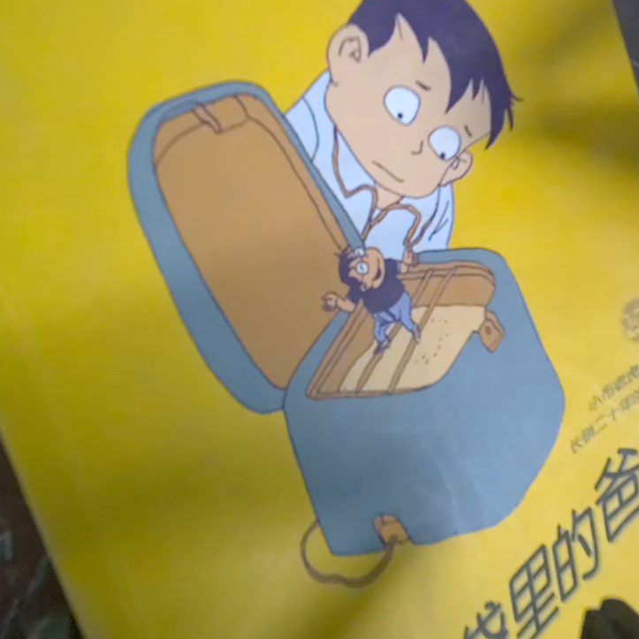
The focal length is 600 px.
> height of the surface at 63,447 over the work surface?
It's 0in up.
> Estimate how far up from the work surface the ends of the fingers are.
I'd estimate 1in.
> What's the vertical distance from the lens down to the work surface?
It's 4in up.
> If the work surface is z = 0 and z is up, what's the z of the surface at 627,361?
It's 1in up.
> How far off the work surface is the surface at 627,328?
It's 1in up.
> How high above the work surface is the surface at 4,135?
It's 0in up.
